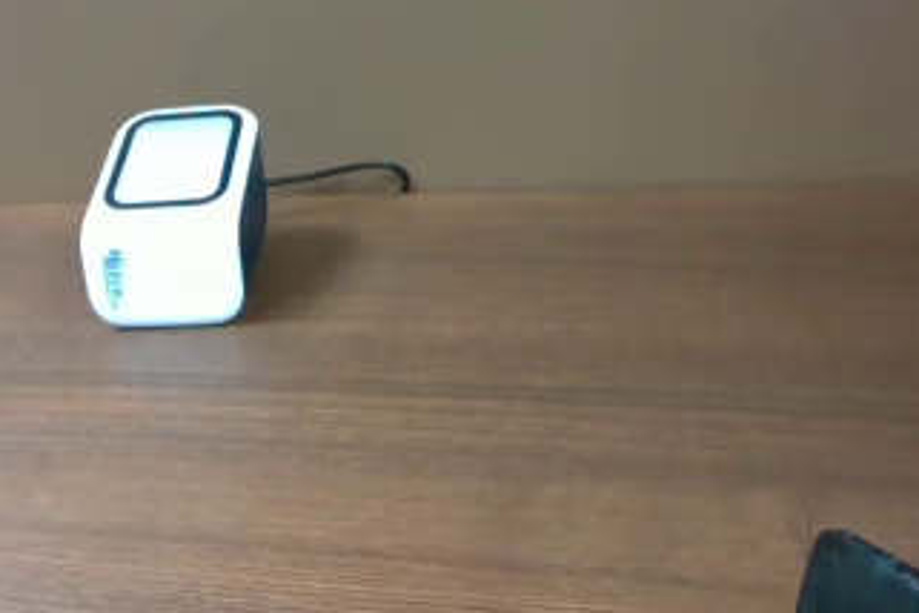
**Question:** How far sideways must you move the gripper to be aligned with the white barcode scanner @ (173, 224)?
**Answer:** Left 9.9 cm.

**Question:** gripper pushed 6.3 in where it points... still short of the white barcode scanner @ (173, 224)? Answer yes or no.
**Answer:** Yes.

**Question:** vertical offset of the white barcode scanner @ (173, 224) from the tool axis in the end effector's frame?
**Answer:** Down 13.2 cm.

